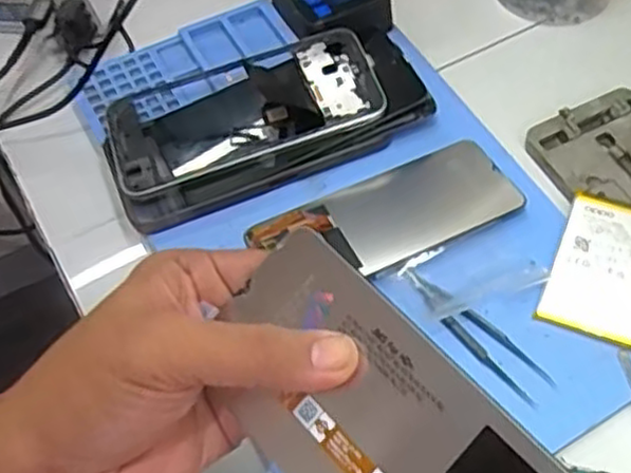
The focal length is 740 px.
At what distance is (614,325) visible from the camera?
1.269ft

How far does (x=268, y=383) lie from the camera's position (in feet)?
0.853

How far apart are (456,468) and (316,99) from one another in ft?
0.928

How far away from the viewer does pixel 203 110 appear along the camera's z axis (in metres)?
0.501

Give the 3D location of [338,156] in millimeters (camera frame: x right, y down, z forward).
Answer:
(16, -50, 467)

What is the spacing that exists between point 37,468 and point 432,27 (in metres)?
0.407

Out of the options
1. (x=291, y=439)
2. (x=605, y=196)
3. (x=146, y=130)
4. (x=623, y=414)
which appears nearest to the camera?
(x=291, y=439)

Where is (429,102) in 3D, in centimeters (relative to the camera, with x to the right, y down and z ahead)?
(7.4, -8.6, 46.9)

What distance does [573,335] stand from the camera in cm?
39.2

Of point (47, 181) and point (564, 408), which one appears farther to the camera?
point (47, 181)

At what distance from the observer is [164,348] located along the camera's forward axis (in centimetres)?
25.4

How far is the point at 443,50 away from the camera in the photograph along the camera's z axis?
21.02 inches

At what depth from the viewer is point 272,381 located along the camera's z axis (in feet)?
0.853

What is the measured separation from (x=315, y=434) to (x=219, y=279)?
0.236 feet

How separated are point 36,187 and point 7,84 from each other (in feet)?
0.231

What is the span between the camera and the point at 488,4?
55.6 centimetres

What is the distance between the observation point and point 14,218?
58.2 cm

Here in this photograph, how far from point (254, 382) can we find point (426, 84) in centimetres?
27.8

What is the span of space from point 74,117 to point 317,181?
0.553 feet

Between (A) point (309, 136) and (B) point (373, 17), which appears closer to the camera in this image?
(A) point (309, 136)

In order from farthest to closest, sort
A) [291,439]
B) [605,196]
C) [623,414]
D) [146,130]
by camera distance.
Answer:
[146,130]
[605,196]
[623,414]
[291,439]

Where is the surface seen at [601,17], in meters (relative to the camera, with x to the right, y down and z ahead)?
(0.220, -0.170, 0.541)

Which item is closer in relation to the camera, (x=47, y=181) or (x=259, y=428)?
(x=259, y=428)
